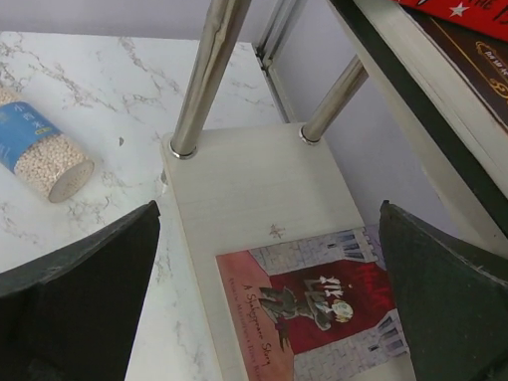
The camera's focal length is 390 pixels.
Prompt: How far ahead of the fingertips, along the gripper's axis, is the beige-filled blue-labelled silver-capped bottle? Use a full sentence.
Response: Counting only the direction the gripper points, the beige-filled blue-labelled silver-capped bottle is ahead of the jaw tips by 177 millimetres.

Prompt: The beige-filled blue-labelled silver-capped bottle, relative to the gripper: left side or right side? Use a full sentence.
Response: To center on the beige-filled blue-labelled silver-capped bottle, the arm must translate left.

